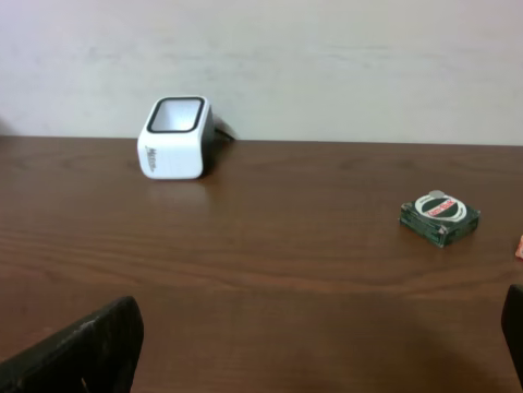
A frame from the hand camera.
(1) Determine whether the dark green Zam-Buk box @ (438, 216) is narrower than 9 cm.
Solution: yes
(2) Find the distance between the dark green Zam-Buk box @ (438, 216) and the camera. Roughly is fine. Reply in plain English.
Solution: The distance between the lens and the dark green Zam-Buk box @ (438, 216) is 38 cm.
